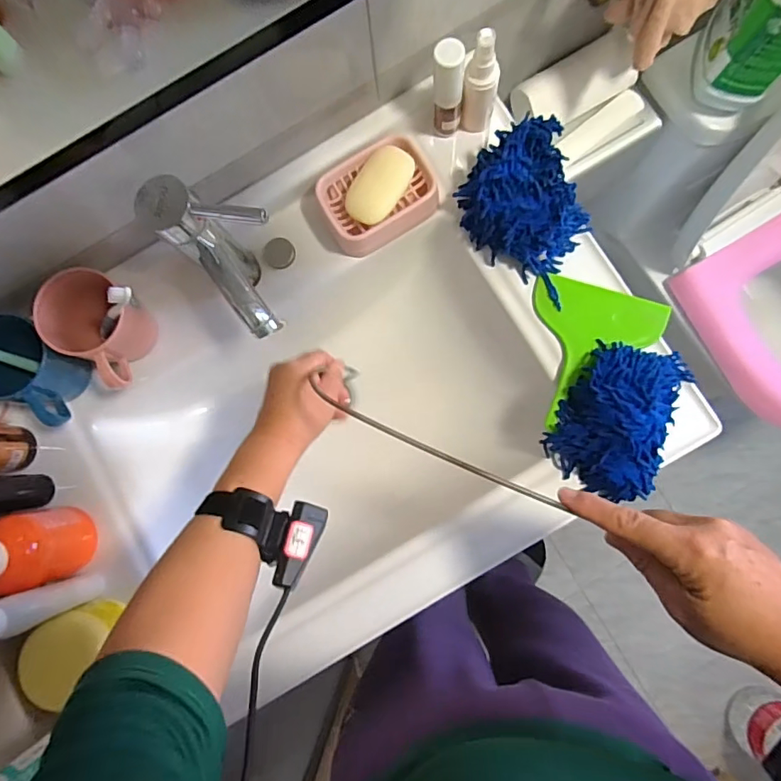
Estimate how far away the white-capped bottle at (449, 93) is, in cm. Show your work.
Opposite edges: (449, 37), (449, 135)
Physical size: about 10.0 cm
Size in pixels = 135 - 37 = 98 px
Focal length: about 500 px
Depth = focal length * physical size / size in pixels = 500 * 10.0 / 98 = 51.0 cm
